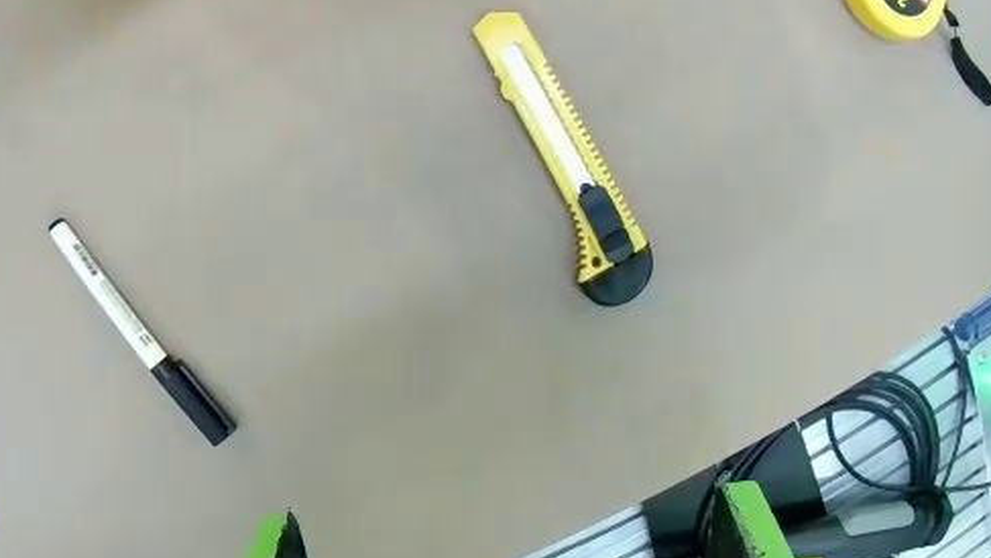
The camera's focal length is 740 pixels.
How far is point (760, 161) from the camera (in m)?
0.34
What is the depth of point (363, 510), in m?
0.37
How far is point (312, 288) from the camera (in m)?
0.34
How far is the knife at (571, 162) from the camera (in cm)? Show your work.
Physical span ≈ 14.3 cm
Endpoints: (509, 13), (629, 301)
Span in pixels = √((629 − 509)² + (301 − 13)²) = 312 px
Depth = focal length × physical span ÷ span in pixels = 740 × 14.3 ÷ 312 = 33.9 cm
